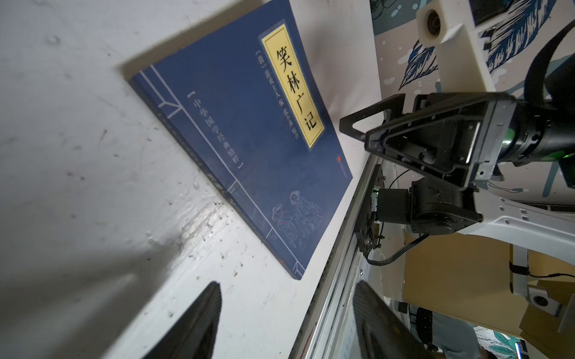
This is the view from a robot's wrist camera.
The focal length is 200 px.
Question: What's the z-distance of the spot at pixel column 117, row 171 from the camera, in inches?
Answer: 3.4in

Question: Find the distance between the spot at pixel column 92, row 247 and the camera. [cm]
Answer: 8.1cm

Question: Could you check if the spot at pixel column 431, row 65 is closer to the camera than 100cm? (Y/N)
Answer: Y

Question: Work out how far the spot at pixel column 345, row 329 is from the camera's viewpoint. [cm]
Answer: 28.8cm

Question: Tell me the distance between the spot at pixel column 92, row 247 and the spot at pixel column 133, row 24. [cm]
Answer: 9.3cm

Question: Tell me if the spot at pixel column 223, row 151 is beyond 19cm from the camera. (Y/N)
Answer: N

